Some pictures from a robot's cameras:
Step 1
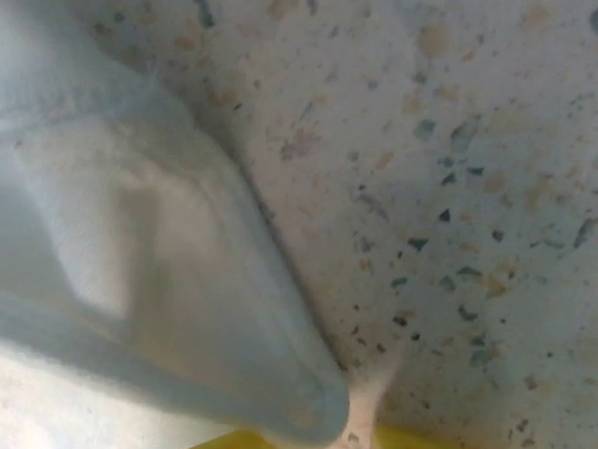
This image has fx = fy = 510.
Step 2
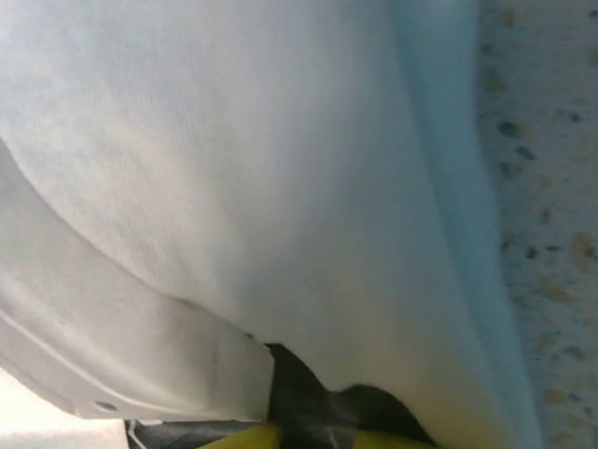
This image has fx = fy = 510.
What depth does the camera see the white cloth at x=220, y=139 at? 0.078 m
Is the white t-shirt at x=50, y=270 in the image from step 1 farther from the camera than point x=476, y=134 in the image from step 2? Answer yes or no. yes
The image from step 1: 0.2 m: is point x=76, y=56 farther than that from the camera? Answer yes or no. no
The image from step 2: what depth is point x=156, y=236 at 0.087 m
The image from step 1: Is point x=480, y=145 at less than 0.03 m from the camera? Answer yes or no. no
